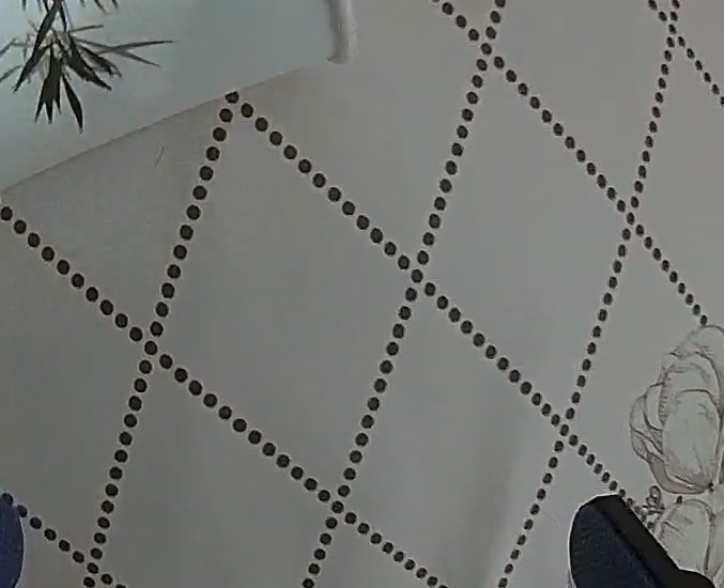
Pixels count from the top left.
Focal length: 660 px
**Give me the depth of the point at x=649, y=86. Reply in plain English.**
Roughly 18.4 cm.

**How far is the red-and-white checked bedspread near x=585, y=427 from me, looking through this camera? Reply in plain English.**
I'd need a view that shows the red-and-white checked bedspread, and this one doesn't.

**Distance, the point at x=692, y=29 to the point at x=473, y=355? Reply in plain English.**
About 13.1 cm apart.

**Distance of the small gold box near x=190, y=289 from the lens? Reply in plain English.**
I can't tell, because I don't see any small gold box.

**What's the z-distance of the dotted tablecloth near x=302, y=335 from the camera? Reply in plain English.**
Roughly 16.7 cm from the viewpoint.

